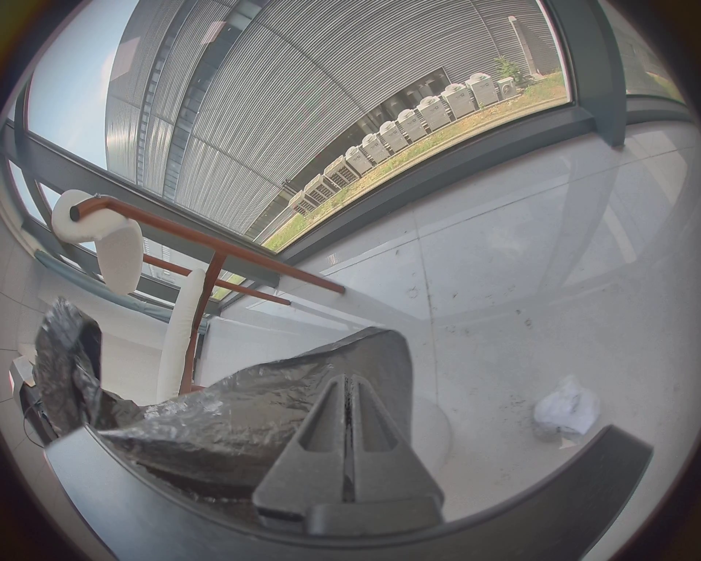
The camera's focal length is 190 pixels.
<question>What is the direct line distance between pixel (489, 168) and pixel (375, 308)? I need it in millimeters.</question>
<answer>I'd say 509mm.</answer>
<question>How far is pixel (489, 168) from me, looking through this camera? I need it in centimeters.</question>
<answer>It's 39.7cm away.</answer>
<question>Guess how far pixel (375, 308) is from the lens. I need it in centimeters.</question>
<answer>It's about 51.9cm away.</answer>
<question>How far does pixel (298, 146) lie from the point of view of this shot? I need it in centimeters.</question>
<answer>Depth: 48.4cm.</answer>
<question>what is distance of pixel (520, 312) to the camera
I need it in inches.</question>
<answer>Around 11.1in.</answer>
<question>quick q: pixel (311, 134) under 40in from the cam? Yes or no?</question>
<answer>yes</answer>
